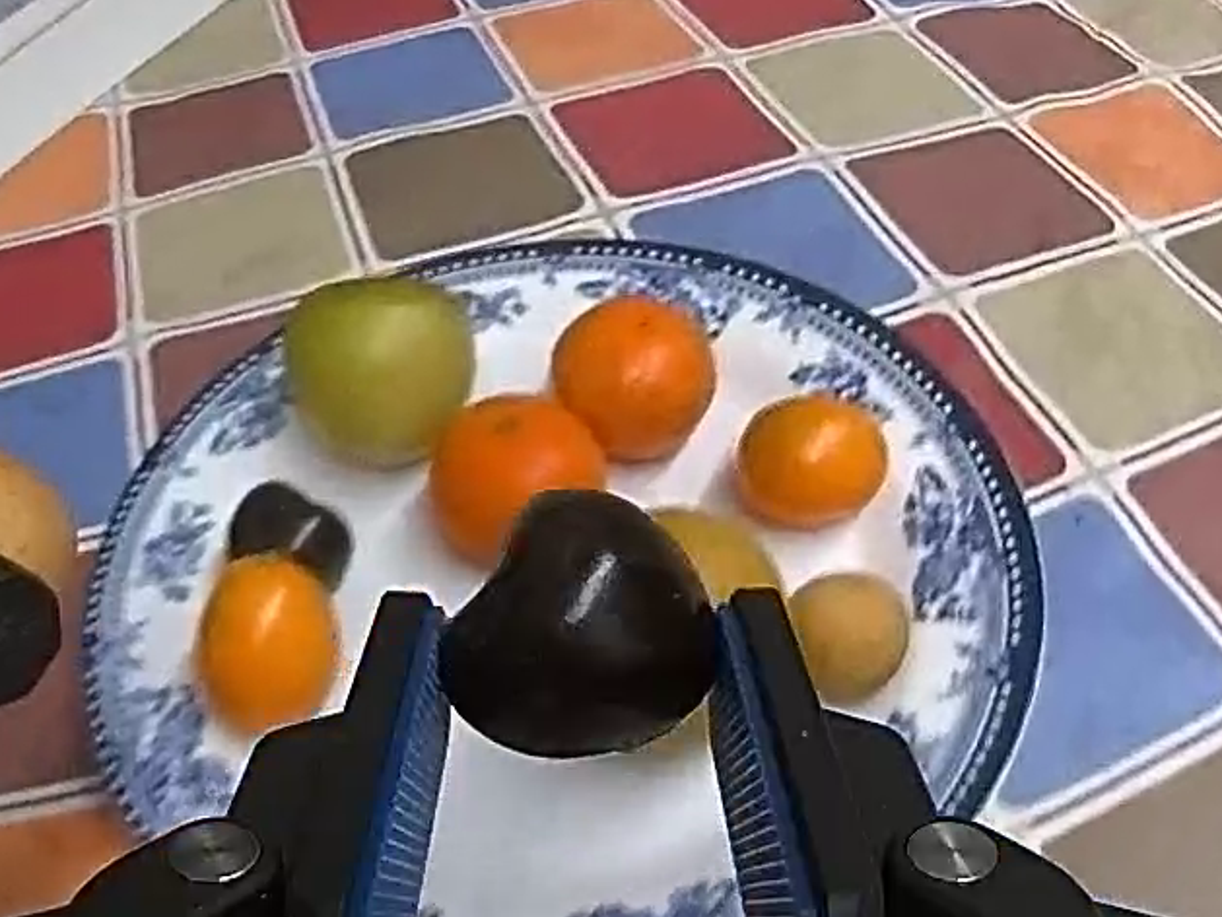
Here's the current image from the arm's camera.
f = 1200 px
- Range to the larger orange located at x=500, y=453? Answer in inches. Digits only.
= 10.4
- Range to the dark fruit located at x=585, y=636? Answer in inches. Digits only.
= 4.2
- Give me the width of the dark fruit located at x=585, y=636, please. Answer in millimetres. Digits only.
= 24
